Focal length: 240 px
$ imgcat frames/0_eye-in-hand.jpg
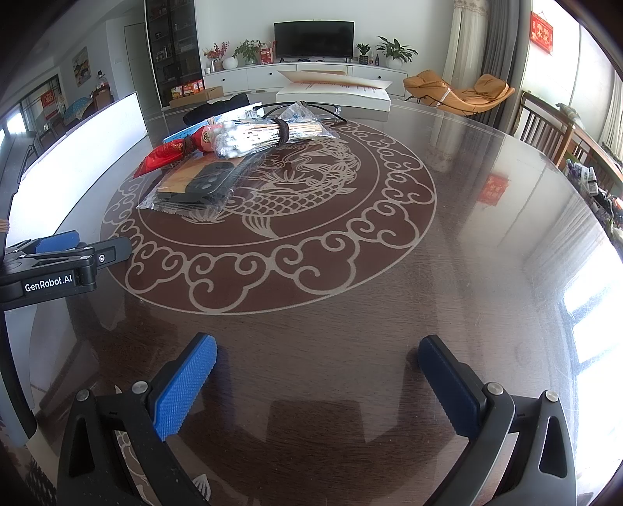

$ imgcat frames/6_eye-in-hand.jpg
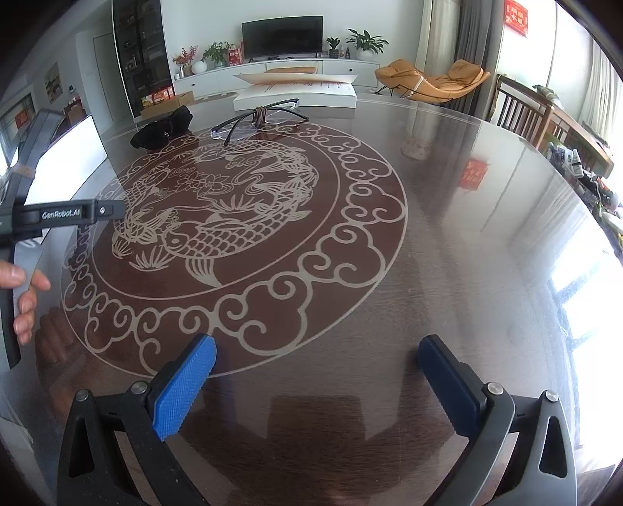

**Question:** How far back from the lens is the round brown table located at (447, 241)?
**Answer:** 0.157 m

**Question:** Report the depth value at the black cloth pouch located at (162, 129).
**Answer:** 0.246 m

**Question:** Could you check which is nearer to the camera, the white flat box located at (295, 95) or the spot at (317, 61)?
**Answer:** the white flat box located at (295, 95)

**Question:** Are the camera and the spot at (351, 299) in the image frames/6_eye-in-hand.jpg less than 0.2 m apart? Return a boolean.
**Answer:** true

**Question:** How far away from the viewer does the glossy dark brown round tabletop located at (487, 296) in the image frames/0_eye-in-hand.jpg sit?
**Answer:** 0.130 m

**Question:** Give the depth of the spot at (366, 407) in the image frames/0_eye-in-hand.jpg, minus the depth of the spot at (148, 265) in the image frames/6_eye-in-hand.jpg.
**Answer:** -0.048 m

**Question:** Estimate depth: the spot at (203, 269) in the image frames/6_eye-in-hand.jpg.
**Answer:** 0.142 m

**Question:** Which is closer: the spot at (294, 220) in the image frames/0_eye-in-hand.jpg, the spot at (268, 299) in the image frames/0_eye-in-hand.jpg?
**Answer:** the spot at (268, 299) in the image frames/0_eye-in-hand.jpg

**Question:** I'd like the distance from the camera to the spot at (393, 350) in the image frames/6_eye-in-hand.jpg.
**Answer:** 0.113 m

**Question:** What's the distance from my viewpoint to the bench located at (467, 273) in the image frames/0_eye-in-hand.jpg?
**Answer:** 0.141 m

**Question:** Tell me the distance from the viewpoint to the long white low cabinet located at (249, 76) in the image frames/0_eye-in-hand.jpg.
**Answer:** 2.043 m

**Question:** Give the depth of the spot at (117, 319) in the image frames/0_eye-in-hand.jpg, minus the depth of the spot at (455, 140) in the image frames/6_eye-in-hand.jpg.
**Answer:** -0.163 m

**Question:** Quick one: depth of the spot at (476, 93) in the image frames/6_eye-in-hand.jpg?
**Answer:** 1.461 m

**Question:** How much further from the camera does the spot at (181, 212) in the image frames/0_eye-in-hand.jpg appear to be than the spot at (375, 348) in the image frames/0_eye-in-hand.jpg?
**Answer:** 0.065 m

